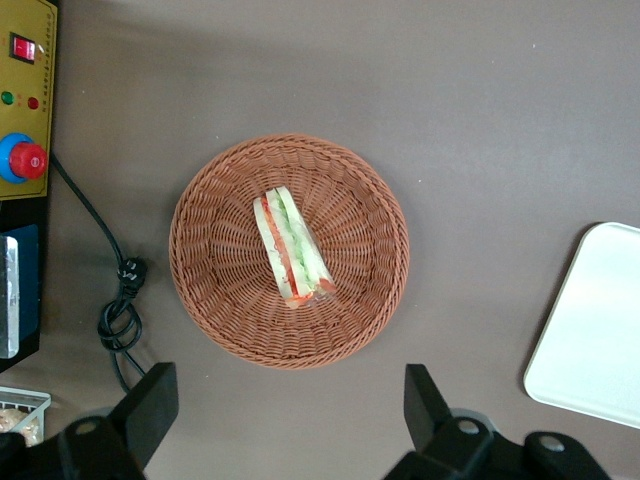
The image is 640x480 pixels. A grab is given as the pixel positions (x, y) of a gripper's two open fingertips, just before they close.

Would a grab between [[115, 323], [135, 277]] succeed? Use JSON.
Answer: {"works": false, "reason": "too_narrow"}

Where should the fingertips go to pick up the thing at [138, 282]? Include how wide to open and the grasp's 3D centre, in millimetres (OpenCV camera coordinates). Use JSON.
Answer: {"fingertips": [[108, 297], [149, 323]], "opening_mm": 69, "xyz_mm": [-277, 94, 553]}

